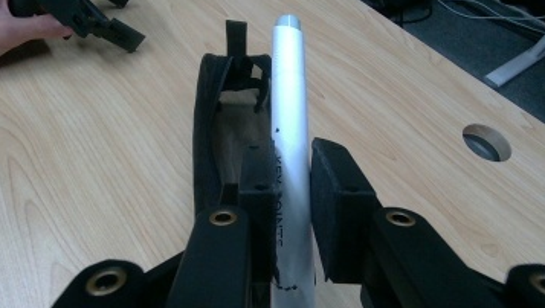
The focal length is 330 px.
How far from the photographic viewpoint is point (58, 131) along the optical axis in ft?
0.952

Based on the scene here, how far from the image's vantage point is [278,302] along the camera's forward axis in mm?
92

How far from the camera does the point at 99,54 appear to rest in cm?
35.5

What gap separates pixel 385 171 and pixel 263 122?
0.125 meters

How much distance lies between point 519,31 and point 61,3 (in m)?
2.087

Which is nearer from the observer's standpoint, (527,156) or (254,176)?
(254,176)

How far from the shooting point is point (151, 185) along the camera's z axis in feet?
0.895

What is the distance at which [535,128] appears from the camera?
1.241 ft

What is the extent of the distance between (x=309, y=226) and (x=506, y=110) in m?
0.395

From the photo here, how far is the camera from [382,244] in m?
0.069

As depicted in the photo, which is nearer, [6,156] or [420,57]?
[6,156]

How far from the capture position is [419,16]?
1694 millimetres

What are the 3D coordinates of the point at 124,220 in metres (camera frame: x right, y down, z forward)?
(-0.115, 0.051, 0.252)

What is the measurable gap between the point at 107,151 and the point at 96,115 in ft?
0.151

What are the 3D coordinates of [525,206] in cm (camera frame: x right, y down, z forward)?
(23.2, 4.8, 31.2)

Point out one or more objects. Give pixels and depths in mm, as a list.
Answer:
- pen [287, 77]: 124 mm
- pouch [208, 122]: 224 mm

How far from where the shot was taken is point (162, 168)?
283mm

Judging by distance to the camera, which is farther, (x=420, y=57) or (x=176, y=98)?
(x=420, y=57)
